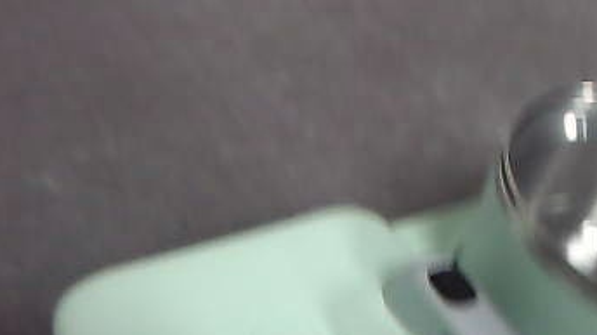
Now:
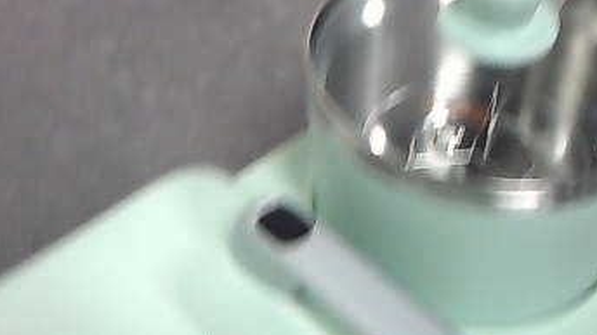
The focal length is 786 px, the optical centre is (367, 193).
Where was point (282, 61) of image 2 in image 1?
[433, 139]
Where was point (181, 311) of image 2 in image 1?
[330, 326]
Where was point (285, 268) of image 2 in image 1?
[445, 317]
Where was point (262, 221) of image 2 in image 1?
[433, 275]
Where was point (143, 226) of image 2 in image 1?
[311, 242]
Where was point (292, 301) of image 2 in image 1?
out of view
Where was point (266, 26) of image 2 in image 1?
[426, 105]
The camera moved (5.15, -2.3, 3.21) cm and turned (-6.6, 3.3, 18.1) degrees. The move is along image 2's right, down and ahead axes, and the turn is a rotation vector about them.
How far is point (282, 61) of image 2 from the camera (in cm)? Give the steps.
Same point in image 1: (433, 139)
Lens distortion: small
Corrected for the turn = (433, 139) rotated by (6.6, -3.3, -18.1) degrees = (354, 38)
Shift in x = 354 - 282 = 72 px
Pixels from centre = 354 - 367 = -13 px
Depth = (focal length × move right - pixels from centre × move ahead) / shift = (786 × 5.15 - (-13) × 3.21) / 72 = (4047.9 - (-41.73)) / 72 = 4089.63 / 72 = 56.8 cm
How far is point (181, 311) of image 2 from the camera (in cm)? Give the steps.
Same point in image 1: (330, 326)
Lens distortion: small
Corrected for the turn = (330, 326) rotated by (6.6, -3.3, -18.1) degrees = (315, 248)
Shift in x = 315 - 181 = 134 px
Pixels from centre = 315 - 367 = -52 px
Depth = (focal length × move right - pixels from centre × move ahead) / shift = (786 × 5.15 - (-52) × 3.21) / 134 = (4047.9 - (-166.92)) / 134 = 4214.82 / 134 = 31.5 cm
